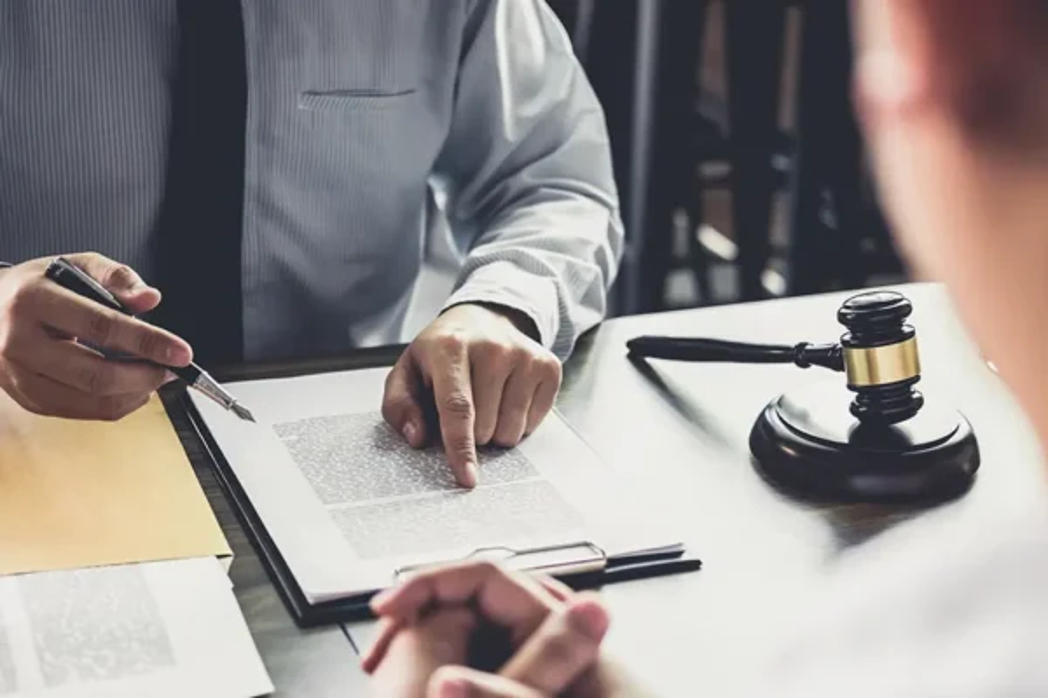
Can u tell how long the clipboard clip at (x=528, y=559) is
[meters] Number only.
0.11

What's the overall length of the wooden sound block at (x=863, y=451) (meters)? Number only.
0.12

When you look at this picture and think about how far things are from the camera, which would you say is nearer, the shirt cuff at (x=514, y=295) or the clipboard at (x=357, y=608)?
clipboard

